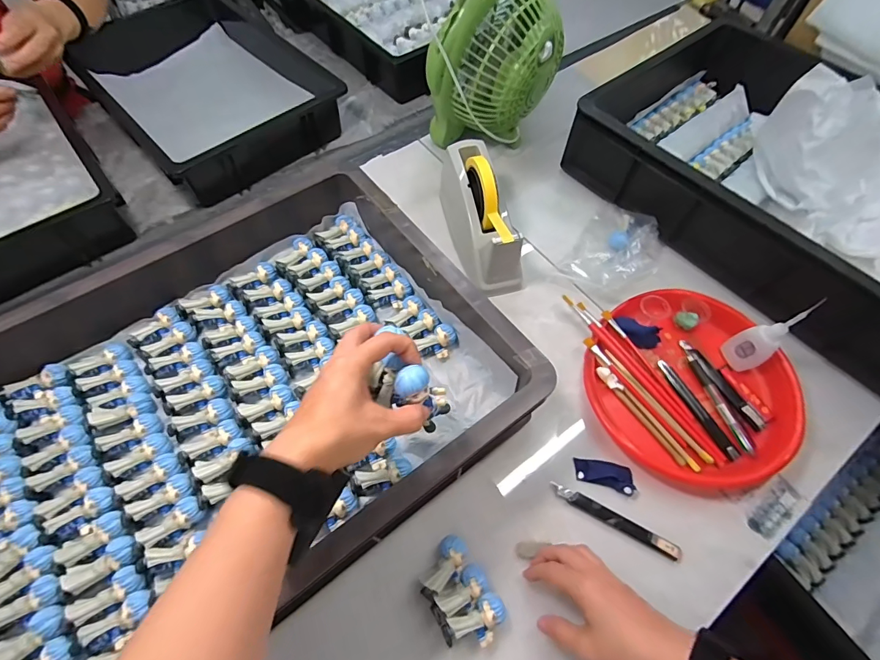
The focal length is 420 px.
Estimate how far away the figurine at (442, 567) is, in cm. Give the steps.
Edge pixels: (459, 536), (429, 598)
Actual size parallel to the image plane ≈ 6.9 cm
Size in the image = √((459 - 429)² + (598 - 536)²) = 69 px
Depth = focal length · actual size / size in the image = 420 · 6.9 / 69 = 42.0 cm
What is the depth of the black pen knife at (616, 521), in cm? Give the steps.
Edge pixels: (550, 485), (681, 557)
Actual size parallel to the image plane ≈ 16.2 cm
Size in the image = √((681 - 550)² + (557 - 485)²) = 149 px
Depth = focal length · actual size / size in the image = 420 · 16.2 / 149 = 45.7 cm
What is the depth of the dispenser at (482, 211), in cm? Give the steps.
Edge pixels: (450, 145), (509, 293)
Actual size parallel to the image plane ≈ 22.8 cm
Size in the image = √((509 - 450)² + (293 - 145)²) = 159 px
Depth = focal length · actual size / size in the image = 420 · 22.8 / 159 = 60.2 cm
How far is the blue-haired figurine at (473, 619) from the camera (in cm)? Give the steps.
Edge pixels: (447, 643), (504, 606)
Actual size parallel to the image plane ≈ 6.5 cm
Size in the image = √((504 - 447)² + (643 - 606)²) = 68 px
Depth = focal length · actual size / size in the image = 420 · 6.5 / 68 = 40.1 cm
